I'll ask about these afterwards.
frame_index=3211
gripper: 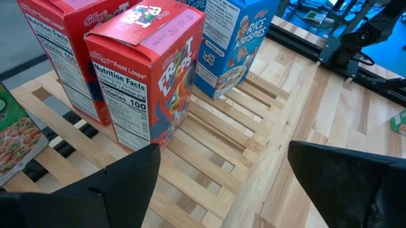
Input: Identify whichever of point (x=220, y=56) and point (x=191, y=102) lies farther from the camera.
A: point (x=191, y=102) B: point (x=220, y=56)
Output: A
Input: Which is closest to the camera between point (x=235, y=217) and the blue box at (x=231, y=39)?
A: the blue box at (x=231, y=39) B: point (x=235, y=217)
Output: A
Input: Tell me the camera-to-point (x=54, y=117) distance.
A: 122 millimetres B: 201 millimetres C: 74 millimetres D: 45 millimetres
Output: B
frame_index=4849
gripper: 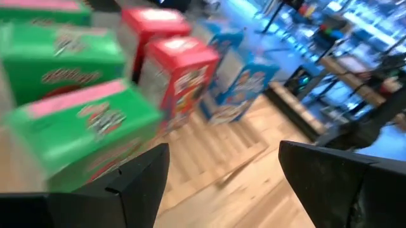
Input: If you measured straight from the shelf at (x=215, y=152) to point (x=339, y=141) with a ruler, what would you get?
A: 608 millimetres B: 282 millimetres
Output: A
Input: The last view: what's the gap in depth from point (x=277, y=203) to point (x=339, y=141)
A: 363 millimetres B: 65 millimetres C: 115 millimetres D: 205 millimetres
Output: D
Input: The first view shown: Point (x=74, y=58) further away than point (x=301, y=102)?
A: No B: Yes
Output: A
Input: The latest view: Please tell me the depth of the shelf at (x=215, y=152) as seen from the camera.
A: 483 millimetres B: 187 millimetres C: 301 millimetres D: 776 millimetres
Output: C
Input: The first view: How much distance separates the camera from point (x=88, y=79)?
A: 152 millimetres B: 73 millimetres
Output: A
